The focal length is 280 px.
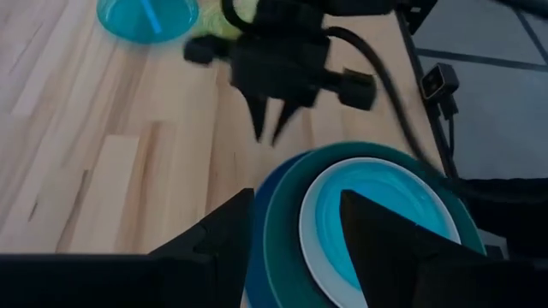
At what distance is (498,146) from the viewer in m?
1.675

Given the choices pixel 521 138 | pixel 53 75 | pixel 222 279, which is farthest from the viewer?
pixel 521 138

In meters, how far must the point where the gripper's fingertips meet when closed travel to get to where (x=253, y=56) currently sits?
0.130

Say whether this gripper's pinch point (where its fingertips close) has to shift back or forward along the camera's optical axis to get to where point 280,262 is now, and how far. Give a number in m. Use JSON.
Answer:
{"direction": "forward", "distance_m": 0.171}

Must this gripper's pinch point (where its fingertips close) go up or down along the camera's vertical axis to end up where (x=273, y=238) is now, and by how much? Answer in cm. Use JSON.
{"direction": "down", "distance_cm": 6.6}

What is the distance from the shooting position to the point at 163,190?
1.098 feet

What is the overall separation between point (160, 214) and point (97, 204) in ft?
0.237

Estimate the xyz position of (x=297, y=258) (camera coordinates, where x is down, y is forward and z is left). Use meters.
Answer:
(0.107, 0.290, -0.022)

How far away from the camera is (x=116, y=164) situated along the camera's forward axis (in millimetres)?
340

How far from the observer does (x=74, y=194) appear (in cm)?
31.6

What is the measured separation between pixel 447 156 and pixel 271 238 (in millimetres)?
311

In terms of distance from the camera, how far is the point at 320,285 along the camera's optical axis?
274mm

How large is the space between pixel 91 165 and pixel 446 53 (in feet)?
7.819

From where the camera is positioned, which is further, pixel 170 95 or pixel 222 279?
pixel 170 95

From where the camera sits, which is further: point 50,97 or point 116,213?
point 50,97

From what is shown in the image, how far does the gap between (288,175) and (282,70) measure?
0.148 m

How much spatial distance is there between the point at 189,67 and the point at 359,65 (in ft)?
0.941

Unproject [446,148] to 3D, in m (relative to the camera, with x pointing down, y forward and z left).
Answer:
(-0.013, 0.428, -0.265)

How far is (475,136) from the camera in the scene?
1.682 meters

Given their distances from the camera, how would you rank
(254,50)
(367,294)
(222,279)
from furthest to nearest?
1. (254,50)
2. (367,294)
3. (222,279)

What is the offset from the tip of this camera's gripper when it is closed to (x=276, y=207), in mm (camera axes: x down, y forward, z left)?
(36, 194, 10)

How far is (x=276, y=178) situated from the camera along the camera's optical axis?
33.8cm

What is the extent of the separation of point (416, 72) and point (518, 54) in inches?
96.67

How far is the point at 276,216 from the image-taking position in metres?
0.300

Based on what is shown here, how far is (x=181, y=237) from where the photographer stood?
0.067m

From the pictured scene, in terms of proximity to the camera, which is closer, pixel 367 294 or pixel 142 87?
pixel 367 294

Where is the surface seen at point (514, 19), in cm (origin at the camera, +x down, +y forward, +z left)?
(-120.6, 240.7, -208.5)
